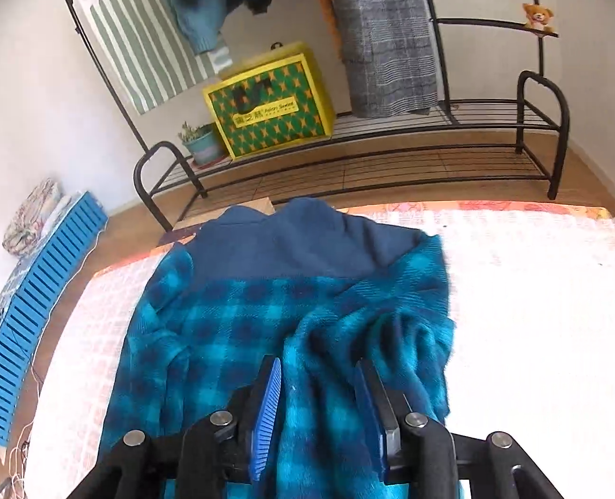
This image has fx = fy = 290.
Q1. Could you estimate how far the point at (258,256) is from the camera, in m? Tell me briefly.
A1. Roughly 0.371 metres.

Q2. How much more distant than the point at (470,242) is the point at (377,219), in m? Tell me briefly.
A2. The point at (377,219) is 0.057 metres farther back.

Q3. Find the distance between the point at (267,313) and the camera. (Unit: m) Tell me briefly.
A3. It's roughly 0.299 metres from the lens.

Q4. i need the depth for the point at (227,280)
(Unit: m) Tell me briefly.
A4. The depth is 0.355 metres.

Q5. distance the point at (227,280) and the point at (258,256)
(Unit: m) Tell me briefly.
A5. Close to 0.050 metres.

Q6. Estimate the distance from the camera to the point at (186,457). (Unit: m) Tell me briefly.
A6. The depth is 0.052 metres.

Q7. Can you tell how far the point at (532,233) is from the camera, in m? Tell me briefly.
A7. Somewhere near 0.302 metres.

